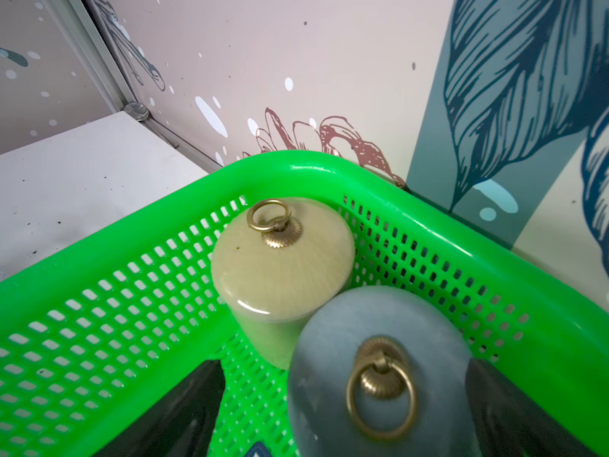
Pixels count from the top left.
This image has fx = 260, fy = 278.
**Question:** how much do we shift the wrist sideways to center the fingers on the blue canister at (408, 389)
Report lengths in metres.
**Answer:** 0.025 metres right.

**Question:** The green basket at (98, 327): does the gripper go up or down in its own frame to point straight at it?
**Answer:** Shift down.

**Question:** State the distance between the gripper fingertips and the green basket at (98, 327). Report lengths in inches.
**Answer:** Distance is 5.9 inches.

